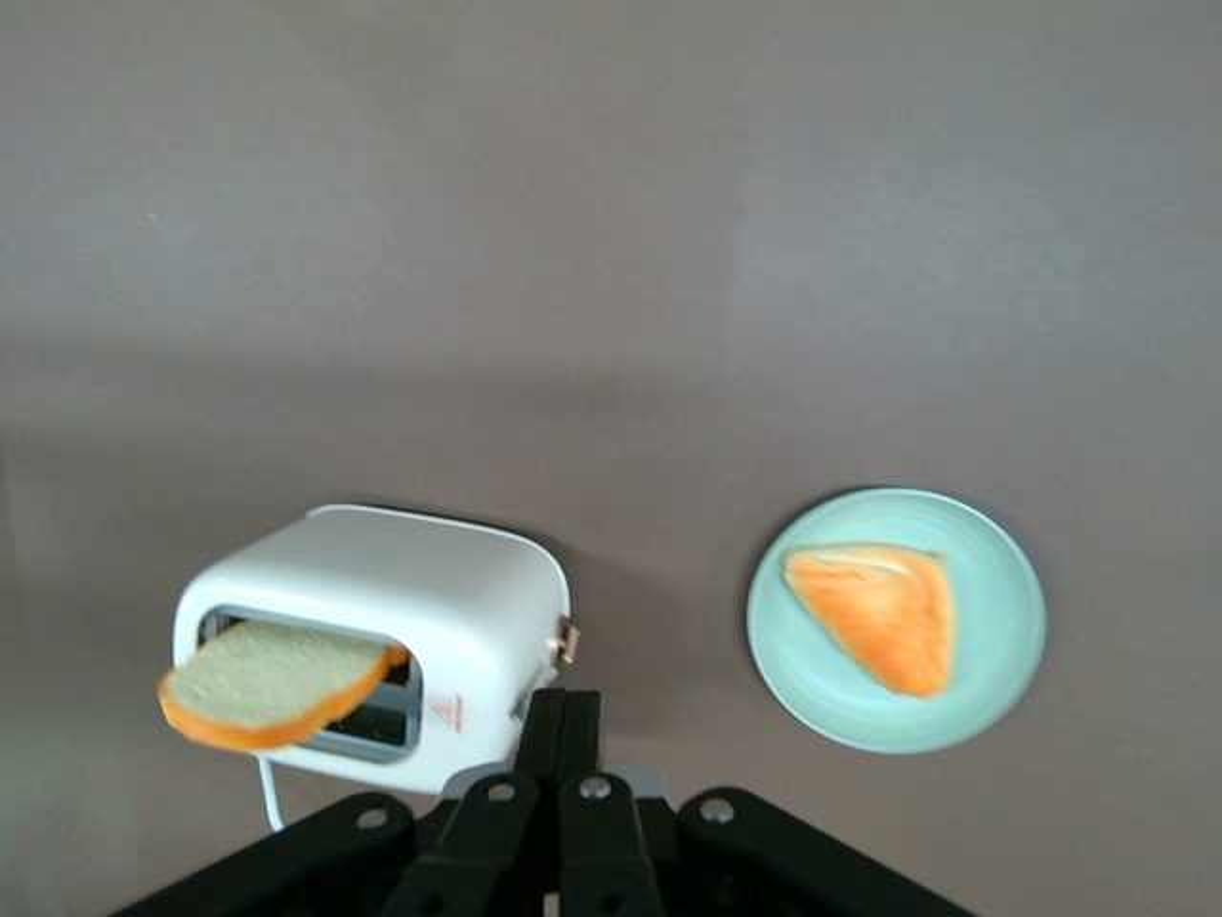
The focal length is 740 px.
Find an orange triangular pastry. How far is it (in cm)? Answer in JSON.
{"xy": [883, 618], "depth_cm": 49.8}
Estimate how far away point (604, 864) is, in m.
0.086
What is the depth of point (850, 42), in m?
0.473
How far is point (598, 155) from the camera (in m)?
0.512
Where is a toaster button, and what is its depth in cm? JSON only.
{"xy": [566, 642], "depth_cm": 54.5}
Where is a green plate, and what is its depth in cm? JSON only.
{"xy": [993, 669], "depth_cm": 52.3}
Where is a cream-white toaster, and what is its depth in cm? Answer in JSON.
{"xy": [440, 595], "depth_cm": 44.7}
